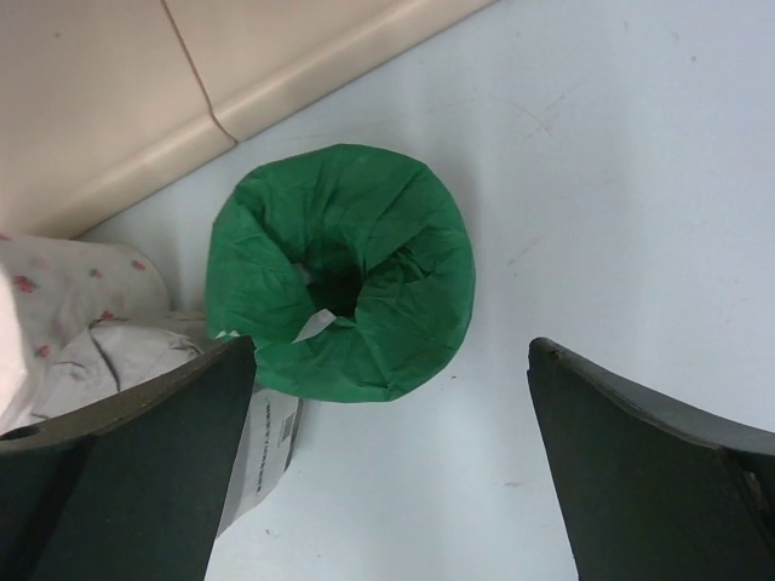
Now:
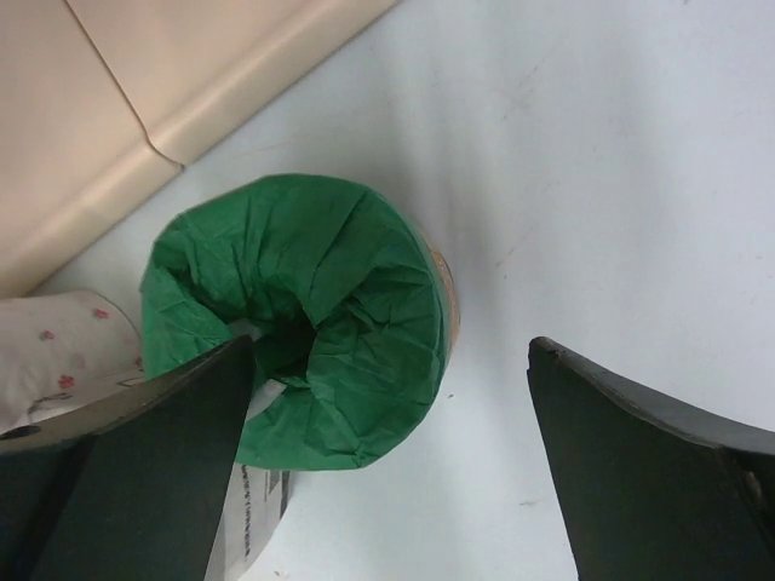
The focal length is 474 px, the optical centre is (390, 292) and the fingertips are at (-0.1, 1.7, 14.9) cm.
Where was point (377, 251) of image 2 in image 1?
[429, 213]
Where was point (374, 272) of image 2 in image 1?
[426, 230]
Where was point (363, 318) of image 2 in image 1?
[413, 266]
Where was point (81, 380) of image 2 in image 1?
[120, 317]
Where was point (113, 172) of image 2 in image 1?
[175, 137]
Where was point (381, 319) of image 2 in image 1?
[427, 269]
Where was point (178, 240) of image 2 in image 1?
[257, 186]
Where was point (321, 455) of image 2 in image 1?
[355, 386]
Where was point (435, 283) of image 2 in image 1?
[472, 248]
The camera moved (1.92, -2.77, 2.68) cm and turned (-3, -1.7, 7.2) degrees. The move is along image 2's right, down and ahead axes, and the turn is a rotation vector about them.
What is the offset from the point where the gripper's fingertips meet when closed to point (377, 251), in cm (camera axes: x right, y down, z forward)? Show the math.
Match in image 1: (429, 213)
Lens distortion: small
Corrected for the turn = (429, 213) rotated by (3, 1.7, -7.2) degrees = (432, 182)
Shift in y = 182 - 251 = -69 px
Pixels from centre = 182 - 292 = -110 px
Depth = (focal length * move down - pixels from centre * move ahead) / shift = (474 * (-2.77) - (-110) * 2.68) / (-69) = (-1312.98 - (-294.8)) / (-69) = -1018.18 / (-69) = 14.8 cm
Right of the camera = (x - centre x) * depth / focal length = (377 - 390) * 14.8 / 474 = -0.4 cm
Down from the camera = (y - centre y) * depth / focal length = (251 - 292) * 14.8 / 474 = -1.3 cm
Offset = (right, down, depth) - fingertips = (-0.4, -1.3, 14.8) - (-0.1, 1.7, 14.9) = (-0.3, -3.0, -0.1) cm
Between the fingers? no
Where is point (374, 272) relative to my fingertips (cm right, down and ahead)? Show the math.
Match in image 1: (426, 230)
Lens distortion: small
Corrected for the turn = (426, 230) rotated by (3, 1.7, -7.2) degrees = (431, 199)
Shift in y = 199 - 272 = -73 px
Pixels from centre = 199 - 292 = -93 px
Depth = (focal length * move down - pixels from centre * move ahead) / shift = (474 * (-2.77) - (-93) * 2.68) / (-73) = (-1312.98 - (-249.24)) / (-73) = -1063.74 / (-73) = 14.6 cm
Right of the camera = (x - centre x) * depth / focal length = (374 - 390) * 14.6 / 474 = -0.5 cm
Down from the camera = (y - centre y) * depth / focal length = (272 - 292) * 14.6 / 474 = -0.6 cm
Offset = (right, down, depth) - fingertips = (-0.5, -0.6, 14.6) - (-0.1, 1.7, 14.9) = (-0.4, -2.3, -0.3) cm
Between the fingers? maybe
